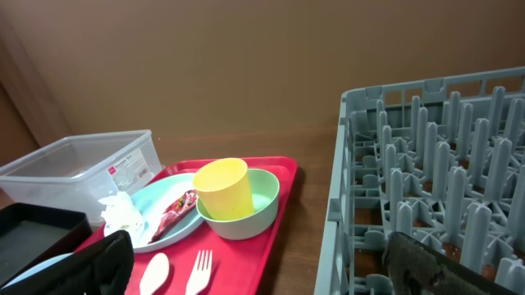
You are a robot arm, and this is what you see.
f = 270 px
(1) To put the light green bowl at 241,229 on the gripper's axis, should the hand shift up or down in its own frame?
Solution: down
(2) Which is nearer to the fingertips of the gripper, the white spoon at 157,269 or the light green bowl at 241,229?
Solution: light green bowl
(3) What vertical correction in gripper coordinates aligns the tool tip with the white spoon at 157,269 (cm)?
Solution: 20.3 down
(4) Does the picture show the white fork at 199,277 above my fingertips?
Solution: no
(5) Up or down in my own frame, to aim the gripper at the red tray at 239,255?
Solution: down
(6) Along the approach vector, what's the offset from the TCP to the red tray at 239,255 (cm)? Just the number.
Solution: 17.3
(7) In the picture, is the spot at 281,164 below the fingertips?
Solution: no
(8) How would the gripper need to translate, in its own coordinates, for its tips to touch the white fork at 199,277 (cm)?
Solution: 7.1 left, 19.5 down, 14.5 forward
